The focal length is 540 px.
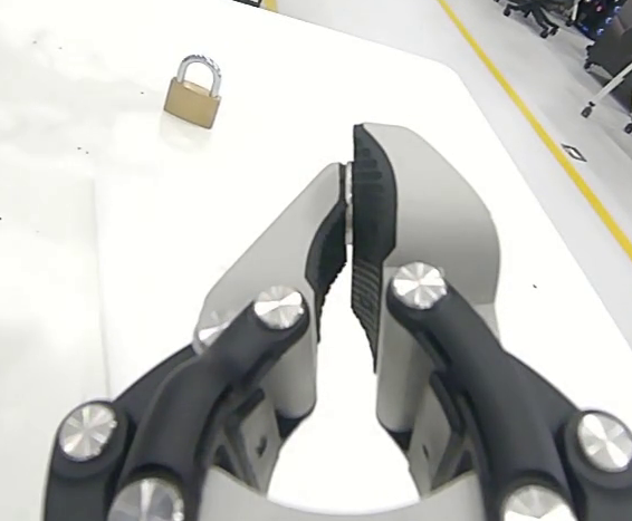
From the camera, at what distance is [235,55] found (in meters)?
0.56

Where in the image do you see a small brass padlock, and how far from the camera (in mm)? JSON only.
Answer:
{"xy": [194, 89], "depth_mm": 437}

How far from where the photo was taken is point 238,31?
1.965 feet

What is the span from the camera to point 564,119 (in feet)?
9.42

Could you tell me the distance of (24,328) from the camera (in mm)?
293

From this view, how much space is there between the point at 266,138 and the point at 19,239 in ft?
0.76

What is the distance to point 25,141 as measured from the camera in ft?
1.24

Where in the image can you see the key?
[340, 173]

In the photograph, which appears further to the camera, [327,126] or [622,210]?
[622,210]

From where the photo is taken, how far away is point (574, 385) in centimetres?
41.3

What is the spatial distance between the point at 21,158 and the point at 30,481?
218mm

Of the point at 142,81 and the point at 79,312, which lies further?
the point at 142,81

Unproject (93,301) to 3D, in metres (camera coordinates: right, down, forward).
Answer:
(-0.126, 0.023, 0.317)

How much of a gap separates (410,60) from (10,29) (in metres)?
0.50

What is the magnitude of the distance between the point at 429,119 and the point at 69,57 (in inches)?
15.63

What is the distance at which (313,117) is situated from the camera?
530 mm

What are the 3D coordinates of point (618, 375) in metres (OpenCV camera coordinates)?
(0.246, 0.091, 0.439)

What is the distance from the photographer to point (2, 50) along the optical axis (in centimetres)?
43.2

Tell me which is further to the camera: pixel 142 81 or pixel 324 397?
pixel 142 81
